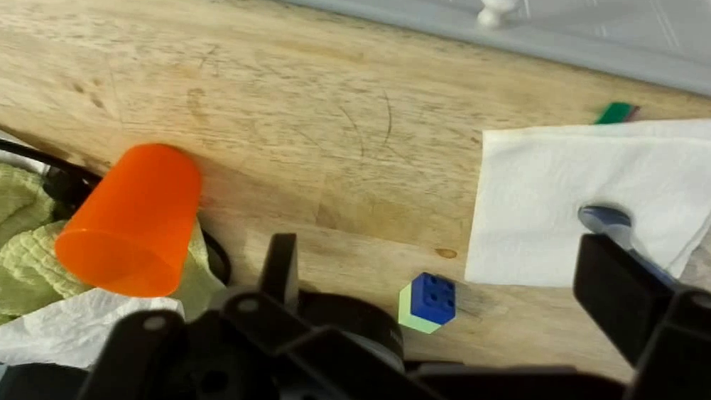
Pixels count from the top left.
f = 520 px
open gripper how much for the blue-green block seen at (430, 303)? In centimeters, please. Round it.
I'd say 5 cm.
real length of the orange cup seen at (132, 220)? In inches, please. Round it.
close to 4 in
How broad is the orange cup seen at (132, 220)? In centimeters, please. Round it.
Probably around 7 cm.
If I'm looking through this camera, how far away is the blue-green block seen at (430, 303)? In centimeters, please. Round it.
I'd say 42 cm.
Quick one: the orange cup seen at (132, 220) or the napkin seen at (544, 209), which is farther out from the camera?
My answer is the napkin.
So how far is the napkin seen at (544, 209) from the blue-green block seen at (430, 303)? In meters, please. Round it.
That's roughly 0.12 m.
